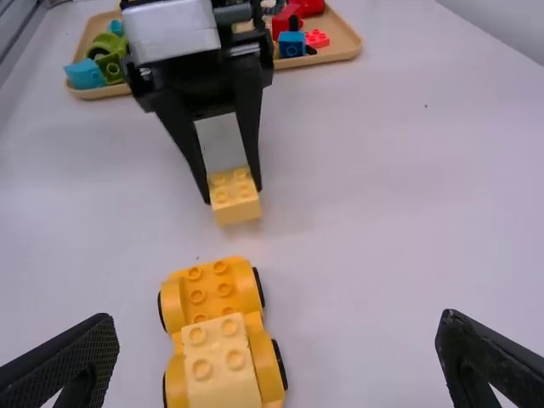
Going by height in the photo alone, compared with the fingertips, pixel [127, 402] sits lower.
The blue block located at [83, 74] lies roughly 39.4 cm from the fingertips.
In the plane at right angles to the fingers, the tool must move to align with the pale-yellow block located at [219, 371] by 2.6 cm left and 6.4 cm down.
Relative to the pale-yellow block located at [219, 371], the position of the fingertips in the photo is higher.
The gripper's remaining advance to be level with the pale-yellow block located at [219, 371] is 3.6 cm.
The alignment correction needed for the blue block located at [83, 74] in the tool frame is 21.5 cm left and 4.6 cm up.
